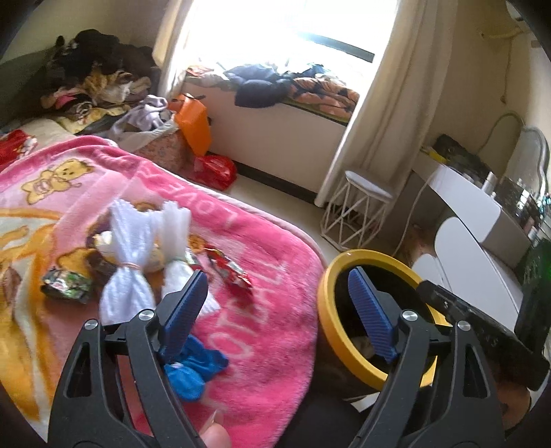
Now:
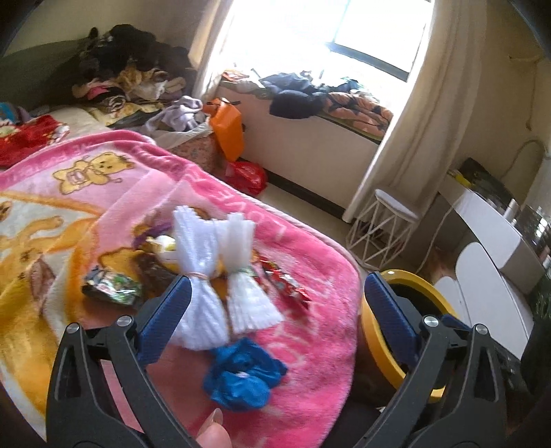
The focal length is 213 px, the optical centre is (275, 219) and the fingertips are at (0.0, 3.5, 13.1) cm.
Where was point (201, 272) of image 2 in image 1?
[134, 263]
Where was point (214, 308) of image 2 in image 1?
[142, 296]
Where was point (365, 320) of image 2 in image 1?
[321, 304]
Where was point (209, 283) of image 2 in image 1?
[142, 273]
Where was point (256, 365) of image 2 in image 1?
[191, 356]
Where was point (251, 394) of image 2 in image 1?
[182, 386]
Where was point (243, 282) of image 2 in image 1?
[177, 270]
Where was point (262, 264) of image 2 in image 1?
[207, 252]
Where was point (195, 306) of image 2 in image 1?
[123, 295]
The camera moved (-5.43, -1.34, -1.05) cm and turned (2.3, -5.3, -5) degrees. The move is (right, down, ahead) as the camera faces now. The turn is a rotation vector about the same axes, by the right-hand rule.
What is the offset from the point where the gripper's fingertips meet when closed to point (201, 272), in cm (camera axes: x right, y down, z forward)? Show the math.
Match in image 1: (134, 263)
Lens distortion: too large to triangulate
Depth ~ 19.3 cm
Right of the camera ~ -7.2 cm
Down from the camera ~ 5.1 cm
Offset = (right, down, depth) - fingertips = (-7.2, 5.1, 19.3) - (0.0, 3.5, 13.1) = (-7.2, 1.6, 6.2) cm
Between the fingers? no
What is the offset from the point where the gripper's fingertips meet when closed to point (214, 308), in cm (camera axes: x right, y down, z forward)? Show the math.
Match in image 1: (142, 296)
Lens distortion: too large to triangulate
Depth ~ 16.9 cm
Right of the camera ~ -5.3 cm
Down from the camera ~ 7.7 cm
Offset = (right, down, depth) - fingertips = (-5.3, 7.7, 16.9) - (0.0, 3.5, 13.1) = (-5.3, 4.2, 3.8) cm
Between the fingers? no
